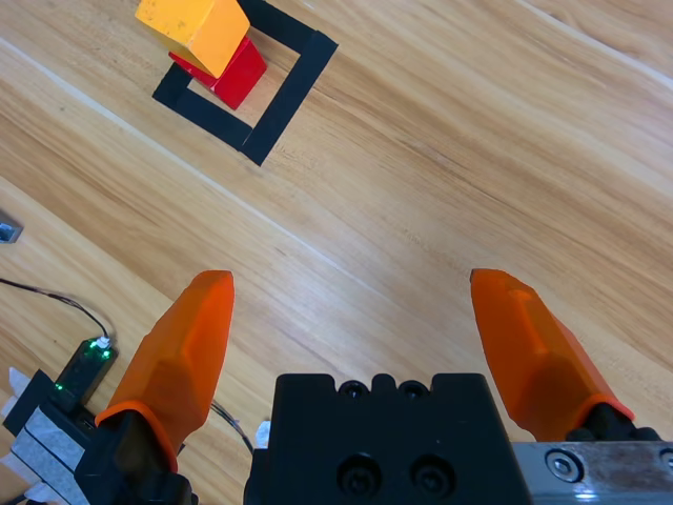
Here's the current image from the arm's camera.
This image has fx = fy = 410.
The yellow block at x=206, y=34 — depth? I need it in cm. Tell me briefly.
About 22.7 cm.
